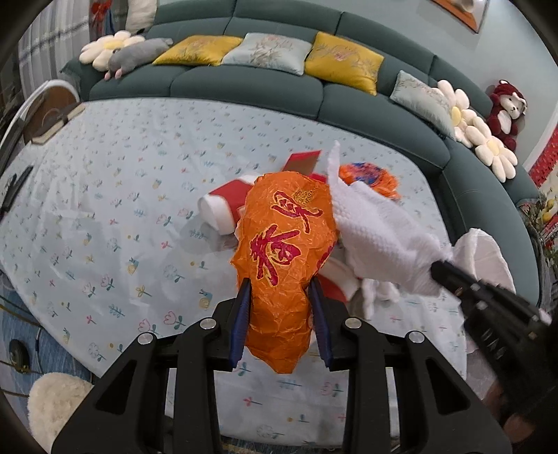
which is deeper the surface at (x=427, y=203) or the surface at (x=242, y=363)
The surface at (x=427, y=203)
closest to cam between the surface at (x=163, y=257) and the surface at (x=345, y=112)?
The surface at (x=163, y=257)
what is distance of the surface at (x=445, y=155) to the camera
Measure in millimetres.
Around 794mm
Depth of the surface at (x=232, y=222) from the viewer, in millimetres?
Around 225mm
Camera-to-surface at (x=327, y=311) range, in millimetres?
Around 87mm
I'm wondering how far the surface at (x=242, y=363) is from the surface at (x=445, y=155). Measure in millimetres.
Around 1171mm
